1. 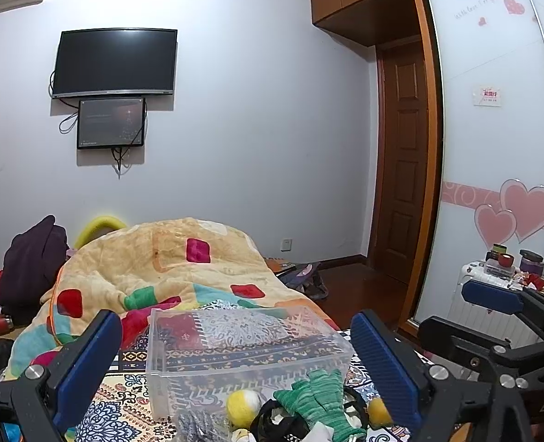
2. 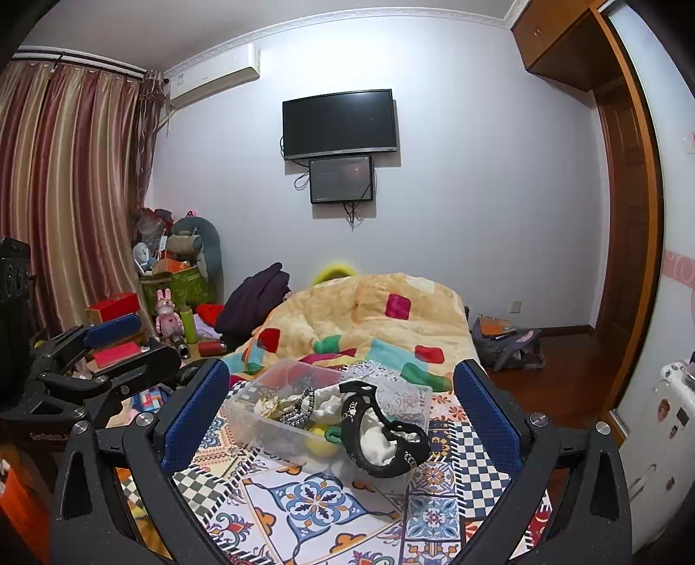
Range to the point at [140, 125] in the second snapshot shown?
Roughly 140.5 cm.

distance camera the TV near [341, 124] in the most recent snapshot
Roughly 144.4 cm.

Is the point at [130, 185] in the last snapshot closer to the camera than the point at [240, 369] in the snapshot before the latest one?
Nope.

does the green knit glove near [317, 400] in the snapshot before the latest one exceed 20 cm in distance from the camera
Yep.

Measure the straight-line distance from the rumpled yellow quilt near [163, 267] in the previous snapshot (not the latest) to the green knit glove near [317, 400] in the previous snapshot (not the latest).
Roughly 69.1 cm.

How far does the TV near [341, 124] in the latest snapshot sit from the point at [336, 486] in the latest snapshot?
Roughly 172.5 cm.

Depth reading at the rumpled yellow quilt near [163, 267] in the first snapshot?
Roughly 82.0 cm.

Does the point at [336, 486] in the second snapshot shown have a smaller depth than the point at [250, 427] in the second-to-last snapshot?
Nope.

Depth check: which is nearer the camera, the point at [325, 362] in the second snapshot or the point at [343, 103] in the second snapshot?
The point at [325, 362] in the second snapshot.

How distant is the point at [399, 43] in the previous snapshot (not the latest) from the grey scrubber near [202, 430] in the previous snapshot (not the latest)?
Roughly 265.4 cm.

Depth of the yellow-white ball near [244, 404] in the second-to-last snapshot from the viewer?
Roughly 24.2 cm.

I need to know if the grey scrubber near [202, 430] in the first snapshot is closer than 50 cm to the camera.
Yep.

